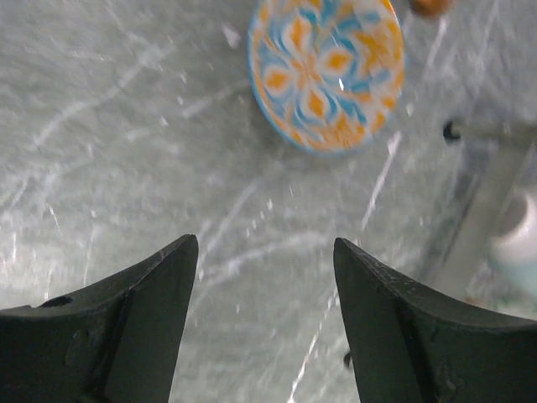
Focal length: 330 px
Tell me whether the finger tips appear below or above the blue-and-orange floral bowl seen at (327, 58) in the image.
Below.
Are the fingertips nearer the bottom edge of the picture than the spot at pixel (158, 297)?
No.
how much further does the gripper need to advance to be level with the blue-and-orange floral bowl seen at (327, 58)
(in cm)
18 cm.
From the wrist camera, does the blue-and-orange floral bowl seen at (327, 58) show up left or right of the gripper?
Right.
